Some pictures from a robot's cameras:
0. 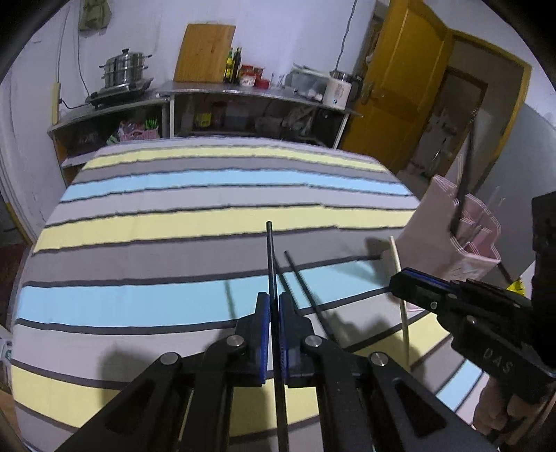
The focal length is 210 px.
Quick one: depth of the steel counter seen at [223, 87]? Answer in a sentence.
The camera depth at the steel counter seen at [223, 87] is 89.0 centimeters.
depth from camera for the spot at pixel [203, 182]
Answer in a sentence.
The distance between the lens and the spot at pixel [203, 182] is 30.5 centimeters.
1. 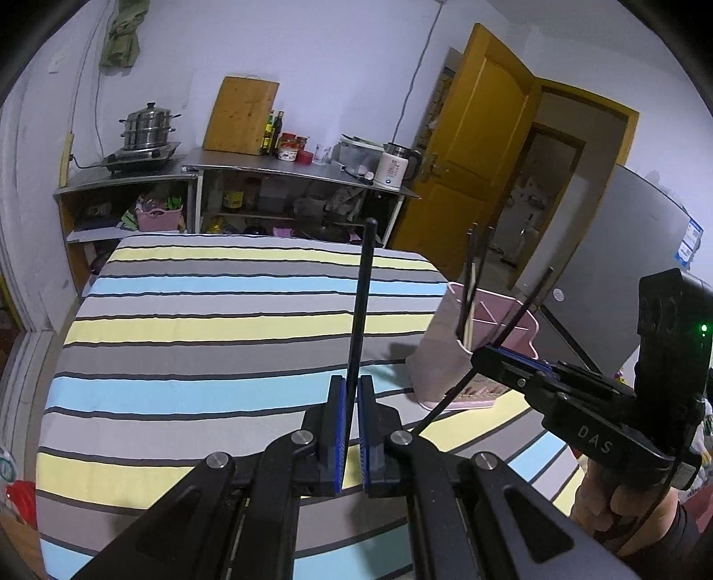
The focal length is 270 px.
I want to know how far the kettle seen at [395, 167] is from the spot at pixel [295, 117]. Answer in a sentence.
Between the kettle seen at [395, 167] and the spot at pixel [295, 117], the distance is 65.2 centimeters.
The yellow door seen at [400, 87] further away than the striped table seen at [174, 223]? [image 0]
yep
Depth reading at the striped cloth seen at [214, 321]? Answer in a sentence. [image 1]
The estimated depth of the striped cloth seen at [214, 321] from the camera is 34.4 centimeters.
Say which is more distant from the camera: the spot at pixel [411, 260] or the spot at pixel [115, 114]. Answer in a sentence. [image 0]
Out of the spot at pixel [411, 260] and the spot at pixel [115, 114], the one further from the camera is the spot at pixel [115, 114].
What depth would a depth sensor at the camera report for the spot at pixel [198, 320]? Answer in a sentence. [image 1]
The depth of the spot at pixel [198, 320] is 33.6 centimeters.
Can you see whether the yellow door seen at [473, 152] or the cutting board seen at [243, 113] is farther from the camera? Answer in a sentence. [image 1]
Of the yellow door seen at [473, 152] and the cutting board seen at [243, 113], the one with the larger depth is the yellow door.
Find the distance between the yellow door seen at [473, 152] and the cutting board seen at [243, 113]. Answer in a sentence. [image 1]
The yellow door seen at [473, 152] and the cutting board seen at [243, 113] sit about 136.2 centimeters from each other.
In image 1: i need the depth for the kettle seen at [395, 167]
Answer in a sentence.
In camera coordinates, the kettle seen at [395, 167] has a depth of 121.3 centimeters.
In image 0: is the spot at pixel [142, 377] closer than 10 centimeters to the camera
yep
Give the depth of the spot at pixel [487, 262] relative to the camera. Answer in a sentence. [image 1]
From where the picture was taken, the spot at pixel [487, 262] is about 328.6 centimeters away.
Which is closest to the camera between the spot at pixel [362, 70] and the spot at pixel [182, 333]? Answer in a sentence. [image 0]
Looking at the spot at pixel [362, 70] and the spot at pixel [182, 333], the camera sits closer to the spot at pixel [182, 333].
